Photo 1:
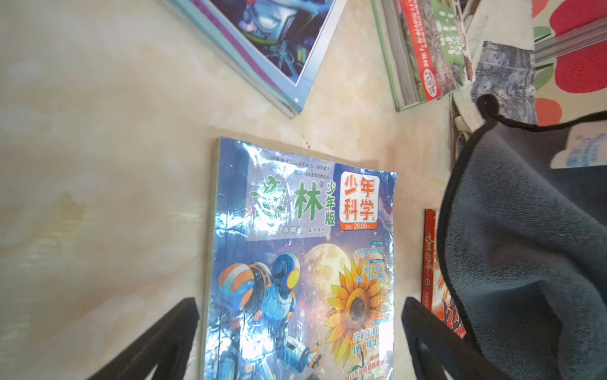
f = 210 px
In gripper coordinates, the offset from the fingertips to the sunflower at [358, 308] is 5.5 cm to the right, 9.8 cm down and 6.8 cm forward.
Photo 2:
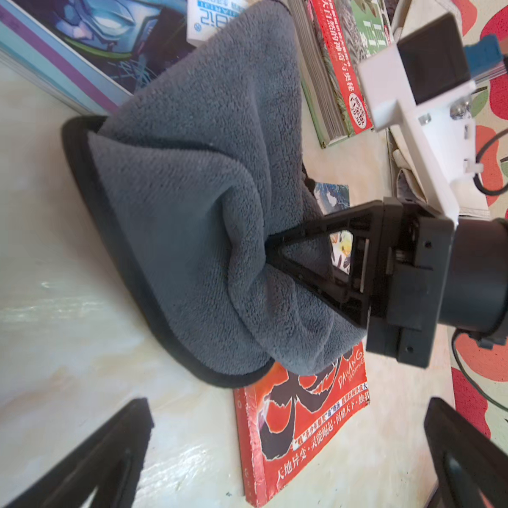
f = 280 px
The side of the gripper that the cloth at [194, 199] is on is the left.
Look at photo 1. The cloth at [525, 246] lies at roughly 15.8 cm from the camera.
